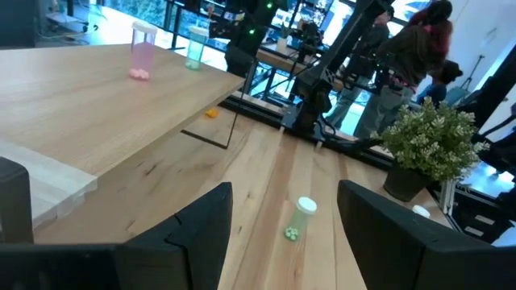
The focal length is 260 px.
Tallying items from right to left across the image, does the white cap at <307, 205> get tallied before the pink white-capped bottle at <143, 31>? yes
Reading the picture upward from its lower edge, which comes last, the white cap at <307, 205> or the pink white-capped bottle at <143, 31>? the pink white-capped bottle
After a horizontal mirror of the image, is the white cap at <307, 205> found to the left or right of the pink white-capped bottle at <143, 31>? left
